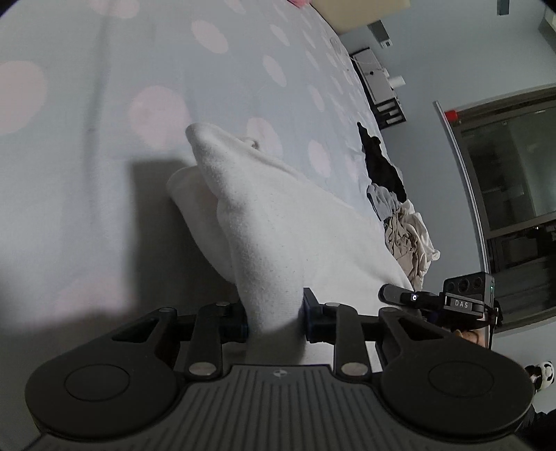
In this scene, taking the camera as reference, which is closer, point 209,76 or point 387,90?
point 209,76

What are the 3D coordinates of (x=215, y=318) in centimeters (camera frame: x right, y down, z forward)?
(-2.5, 3.3, 9.1)

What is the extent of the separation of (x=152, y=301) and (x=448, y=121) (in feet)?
6.776

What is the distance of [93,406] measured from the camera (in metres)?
0.037

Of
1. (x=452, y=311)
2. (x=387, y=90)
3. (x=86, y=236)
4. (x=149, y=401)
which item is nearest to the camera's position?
(x=149, y=401)

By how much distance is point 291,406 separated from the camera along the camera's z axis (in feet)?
0.156

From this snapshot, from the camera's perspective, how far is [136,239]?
151 mm

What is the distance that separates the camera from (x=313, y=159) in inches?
15.77

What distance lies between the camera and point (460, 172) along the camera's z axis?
146.7 centimetres

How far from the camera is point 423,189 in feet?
5.232

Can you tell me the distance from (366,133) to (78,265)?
2.566ft

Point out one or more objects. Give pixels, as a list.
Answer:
- white garment (278, 221)
- glass cabinet (514, 180)

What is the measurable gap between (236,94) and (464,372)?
321mm

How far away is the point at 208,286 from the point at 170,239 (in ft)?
0.150

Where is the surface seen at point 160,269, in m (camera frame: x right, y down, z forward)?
(-0.083, 0.026, 0.160)

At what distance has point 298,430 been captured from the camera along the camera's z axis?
0.041m

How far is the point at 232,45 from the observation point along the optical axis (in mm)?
296

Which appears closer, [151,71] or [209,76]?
[151,71]
